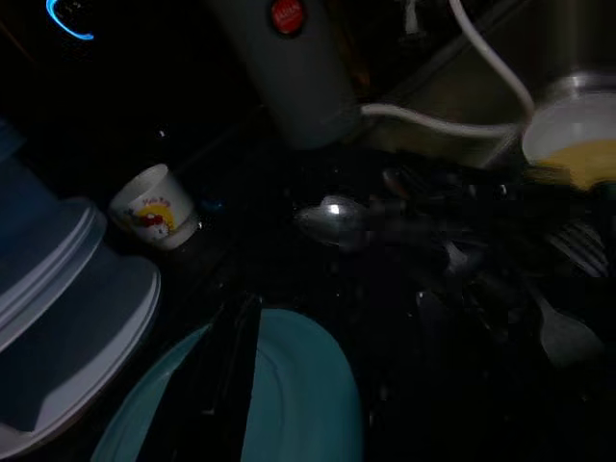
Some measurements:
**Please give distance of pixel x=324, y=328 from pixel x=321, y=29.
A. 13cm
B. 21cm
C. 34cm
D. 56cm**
C

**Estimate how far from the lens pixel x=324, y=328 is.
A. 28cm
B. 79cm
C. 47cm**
A

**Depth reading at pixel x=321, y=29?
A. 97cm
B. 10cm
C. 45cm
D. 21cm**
C

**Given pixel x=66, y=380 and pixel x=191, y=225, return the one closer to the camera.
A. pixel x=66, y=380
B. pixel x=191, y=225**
A

